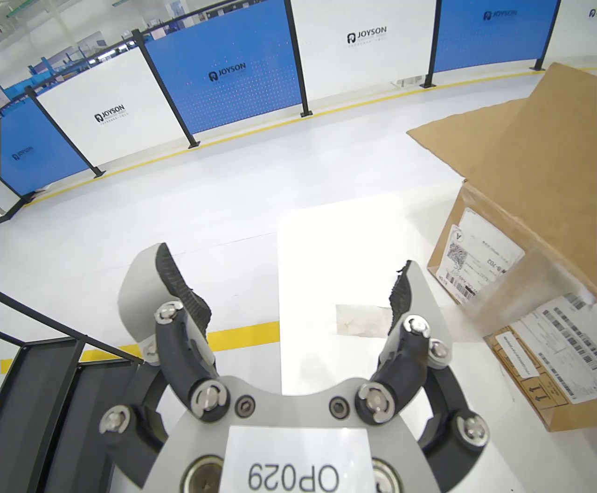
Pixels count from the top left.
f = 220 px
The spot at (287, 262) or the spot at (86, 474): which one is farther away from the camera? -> spot at (86, 474)
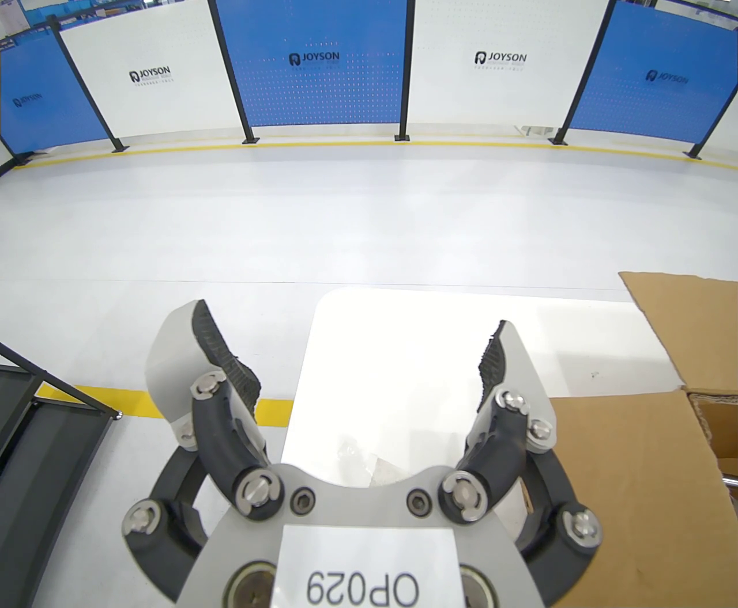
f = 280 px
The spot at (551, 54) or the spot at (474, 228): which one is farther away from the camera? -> spot at (551, 54)
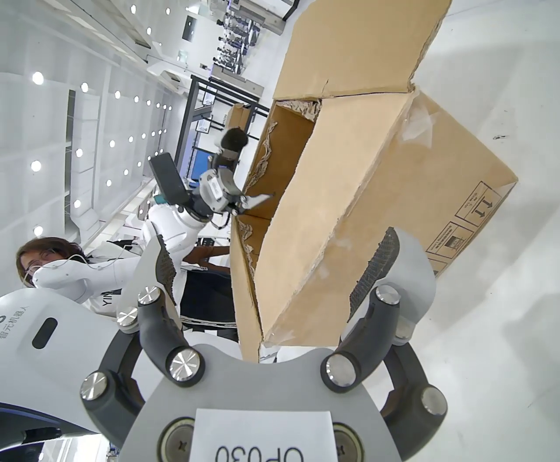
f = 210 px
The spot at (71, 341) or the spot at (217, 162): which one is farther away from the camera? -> spot at (71, 341)
